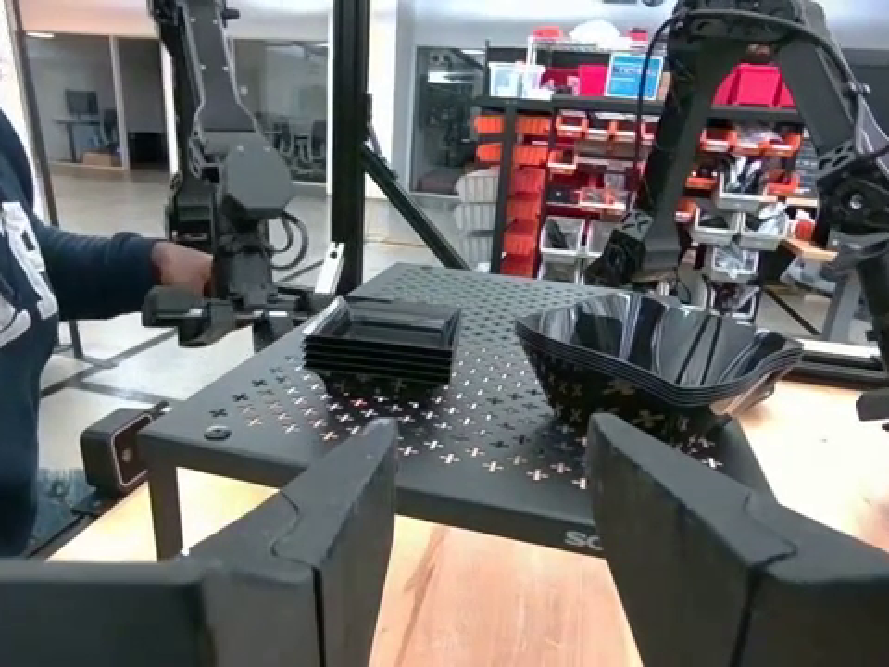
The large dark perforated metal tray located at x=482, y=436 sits 131 mm from the gripper's fingertips.
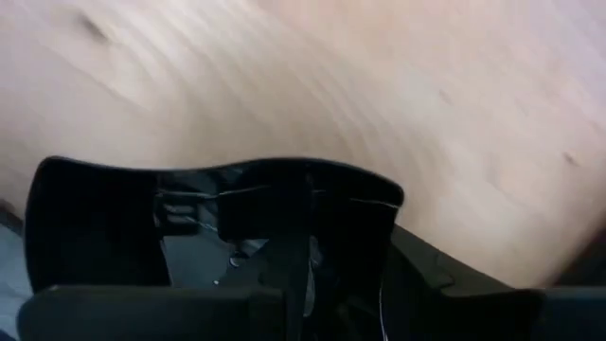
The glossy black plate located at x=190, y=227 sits 52 mm from the gripper's fingertips.
